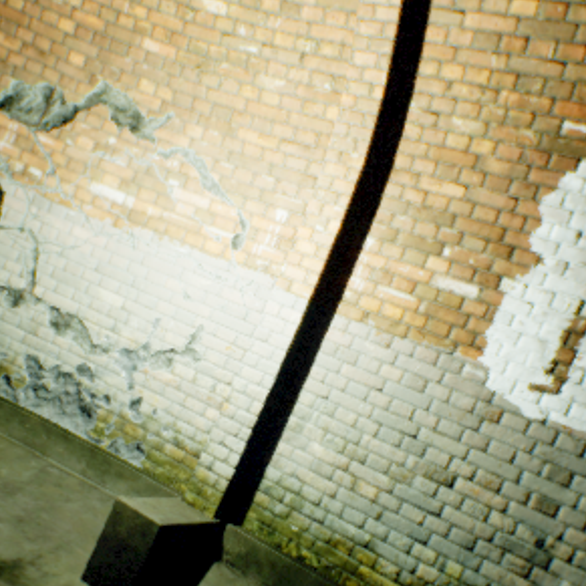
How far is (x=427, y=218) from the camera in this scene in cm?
427

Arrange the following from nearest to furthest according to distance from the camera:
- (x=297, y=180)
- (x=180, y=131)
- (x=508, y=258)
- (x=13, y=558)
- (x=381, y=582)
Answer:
(x=13, y=558), (x=381, y=582), (x=508, y=258), (x=297, y=180), (x=180, y=131)

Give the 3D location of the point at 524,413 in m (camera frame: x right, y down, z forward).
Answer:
(1.33, 0.72, 3.77)

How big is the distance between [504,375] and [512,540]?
3.11ft

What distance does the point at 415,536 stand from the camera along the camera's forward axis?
3.77 meters

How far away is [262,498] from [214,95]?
2.91 metres

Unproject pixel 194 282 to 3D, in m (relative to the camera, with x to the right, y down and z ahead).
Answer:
(-0.74, -0.05, 4.77)

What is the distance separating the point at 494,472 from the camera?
147 inches

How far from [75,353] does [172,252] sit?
1.08m

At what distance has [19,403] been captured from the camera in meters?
4.82

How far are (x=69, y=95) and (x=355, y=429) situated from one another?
11.1ft

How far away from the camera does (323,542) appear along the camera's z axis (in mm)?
3942

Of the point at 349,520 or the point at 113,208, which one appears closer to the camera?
the point at 349,520

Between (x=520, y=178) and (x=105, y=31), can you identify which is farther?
(x=105, y=31)

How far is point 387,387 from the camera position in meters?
4.10

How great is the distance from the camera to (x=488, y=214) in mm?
4118

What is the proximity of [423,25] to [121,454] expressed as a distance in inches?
137

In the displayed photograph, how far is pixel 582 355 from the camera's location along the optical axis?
3.75m

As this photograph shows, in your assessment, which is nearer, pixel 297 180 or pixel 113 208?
pixel 297 180

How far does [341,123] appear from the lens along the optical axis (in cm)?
434

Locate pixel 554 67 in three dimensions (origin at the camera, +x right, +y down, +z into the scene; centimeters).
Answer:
(143, -121, 390)

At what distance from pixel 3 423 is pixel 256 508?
2089 mm

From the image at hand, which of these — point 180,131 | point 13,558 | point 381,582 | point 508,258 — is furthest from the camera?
point 180,131
